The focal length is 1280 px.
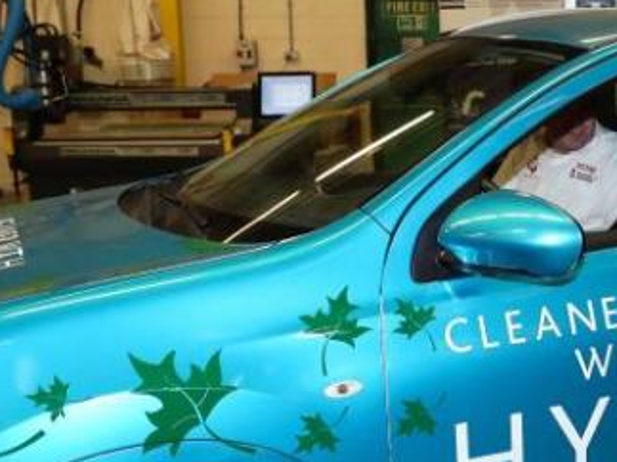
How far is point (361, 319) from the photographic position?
245 centimetres

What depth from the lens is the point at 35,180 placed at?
8366 mm

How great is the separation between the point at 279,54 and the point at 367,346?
1195cm

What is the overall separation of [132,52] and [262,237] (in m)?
10.8

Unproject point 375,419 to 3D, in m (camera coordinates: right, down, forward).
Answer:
(0.13, 0.36, 2.44)

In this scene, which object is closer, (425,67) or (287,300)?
(287,300)

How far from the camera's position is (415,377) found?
245 centimetres

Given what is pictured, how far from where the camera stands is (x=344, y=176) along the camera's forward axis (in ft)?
9.27

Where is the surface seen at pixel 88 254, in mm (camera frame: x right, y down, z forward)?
(-458, 53, 2781)

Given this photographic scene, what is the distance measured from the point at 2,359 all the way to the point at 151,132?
6254 mm

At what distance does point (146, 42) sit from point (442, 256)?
11.0m

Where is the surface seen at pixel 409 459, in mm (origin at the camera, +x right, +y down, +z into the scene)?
(197, 446, 2470)

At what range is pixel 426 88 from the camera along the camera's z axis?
10.5ft

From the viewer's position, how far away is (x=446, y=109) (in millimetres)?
2910

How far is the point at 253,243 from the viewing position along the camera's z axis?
2.65 meters

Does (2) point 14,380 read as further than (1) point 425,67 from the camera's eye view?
No

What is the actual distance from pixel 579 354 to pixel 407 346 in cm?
38

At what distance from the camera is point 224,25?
14.1 metres

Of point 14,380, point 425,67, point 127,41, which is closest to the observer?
point 14,380

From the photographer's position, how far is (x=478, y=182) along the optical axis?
2626mm

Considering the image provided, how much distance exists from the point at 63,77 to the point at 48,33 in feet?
4.83

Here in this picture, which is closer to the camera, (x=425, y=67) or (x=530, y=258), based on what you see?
(x=530, y=258)

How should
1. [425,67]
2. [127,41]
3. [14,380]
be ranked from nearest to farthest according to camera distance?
[14,380], [425,67], [127,41]
